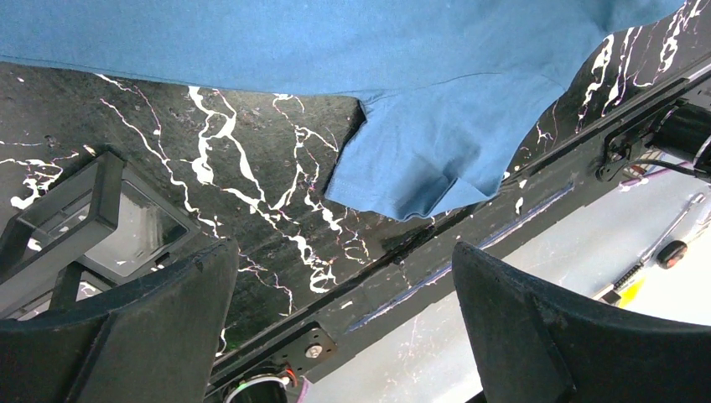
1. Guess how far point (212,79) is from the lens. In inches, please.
8.2 inches
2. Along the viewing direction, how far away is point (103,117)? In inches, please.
7.9 inches
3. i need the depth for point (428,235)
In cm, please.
39.4 centimeters
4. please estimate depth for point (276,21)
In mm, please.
209 millimeters
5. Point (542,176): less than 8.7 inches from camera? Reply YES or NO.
NO
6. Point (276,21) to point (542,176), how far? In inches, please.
14.1 inches
